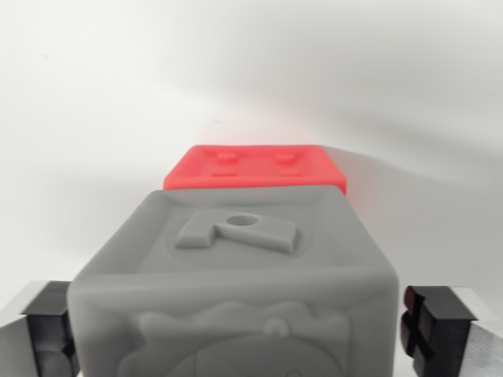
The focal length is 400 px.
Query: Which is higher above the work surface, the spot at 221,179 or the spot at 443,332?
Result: Of the spot at 221,179 and the spot at 443,332, the spot at 443,332 is higher.
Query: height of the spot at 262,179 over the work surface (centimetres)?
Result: Measured up from the work surface, the spot at 262,179 is at 4.8 cm.
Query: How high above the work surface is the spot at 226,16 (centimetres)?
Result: Relative to the work surface, the height of the spot at 226,16 is 0.0 cm.
